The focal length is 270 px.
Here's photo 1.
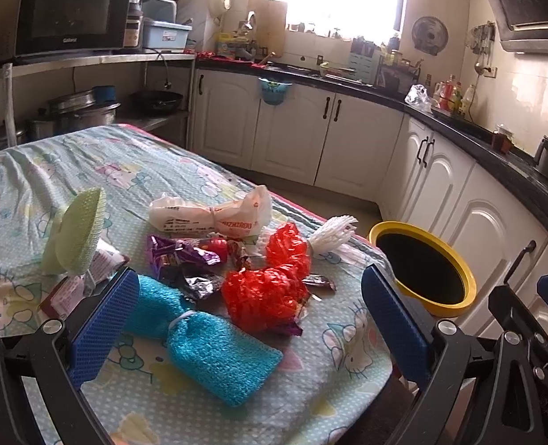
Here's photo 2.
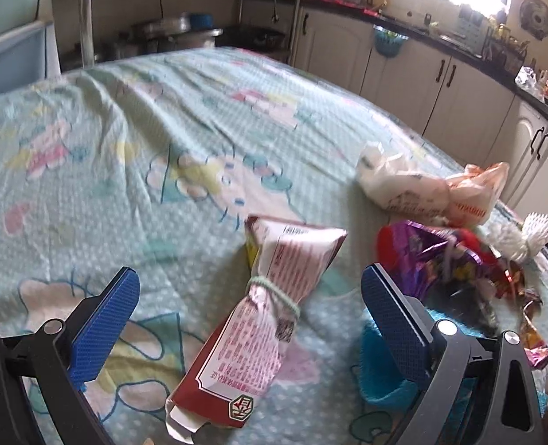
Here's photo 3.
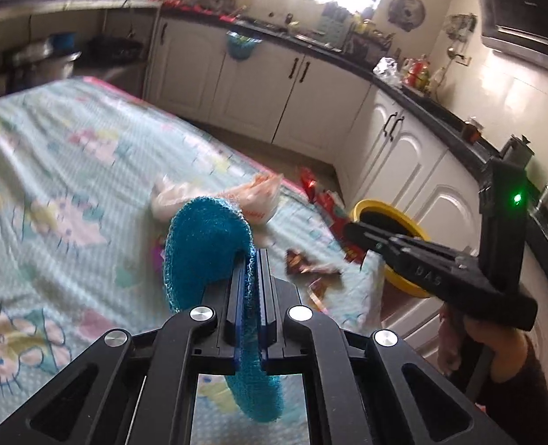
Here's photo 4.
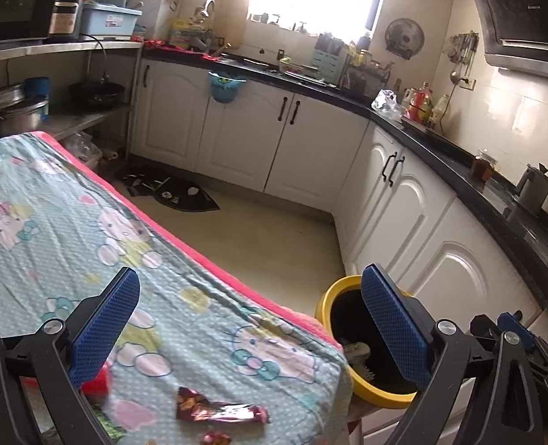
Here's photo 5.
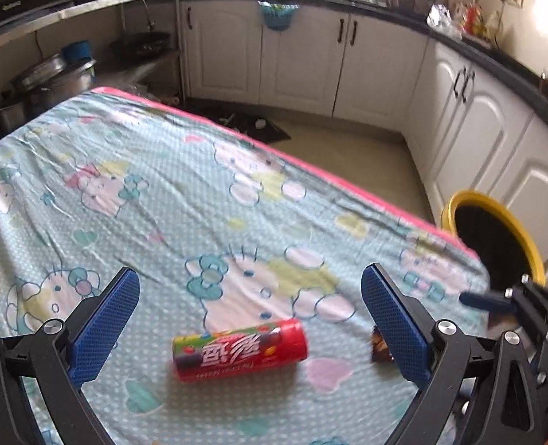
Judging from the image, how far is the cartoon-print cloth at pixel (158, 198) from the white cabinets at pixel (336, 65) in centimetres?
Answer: 125.8
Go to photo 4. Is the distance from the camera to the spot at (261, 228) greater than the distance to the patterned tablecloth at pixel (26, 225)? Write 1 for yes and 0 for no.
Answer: 1
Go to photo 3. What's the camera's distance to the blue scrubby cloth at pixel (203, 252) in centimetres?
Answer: 11.7
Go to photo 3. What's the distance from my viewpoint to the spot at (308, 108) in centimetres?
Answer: 146.8
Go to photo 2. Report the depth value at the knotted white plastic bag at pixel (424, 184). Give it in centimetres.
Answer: 19.9
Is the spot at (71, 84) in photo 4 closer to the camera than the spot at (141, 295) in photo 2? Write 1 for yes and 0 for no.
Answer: 0
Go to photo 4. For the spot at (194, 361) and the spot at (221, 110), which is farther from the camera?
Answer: spot at (221, 110)
